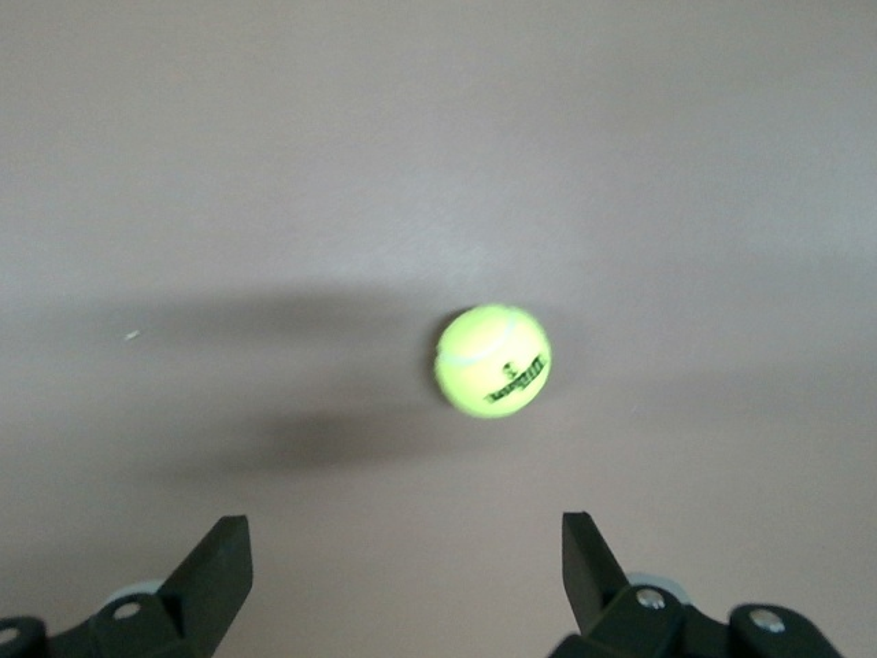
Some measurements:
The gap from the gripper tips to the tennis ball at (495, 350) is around 6.1 inches.
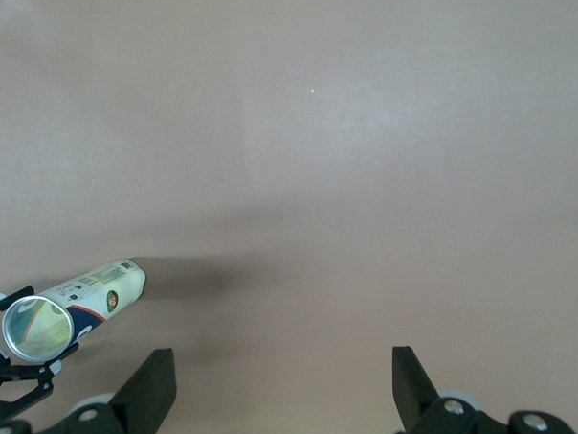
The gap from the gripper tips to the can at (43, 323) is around 17.3 inches.
